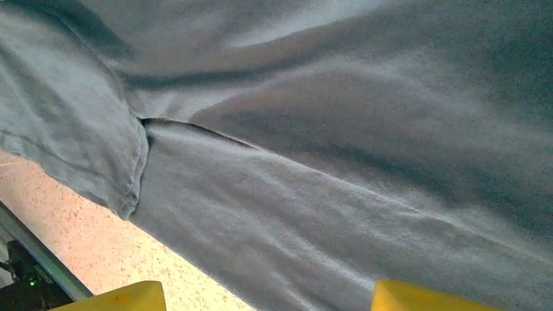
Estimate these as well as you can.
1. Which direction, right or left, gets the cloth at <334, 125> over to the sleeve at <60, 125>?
Left
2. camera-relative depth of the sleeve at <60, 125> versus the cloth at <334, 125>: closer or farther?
Farther
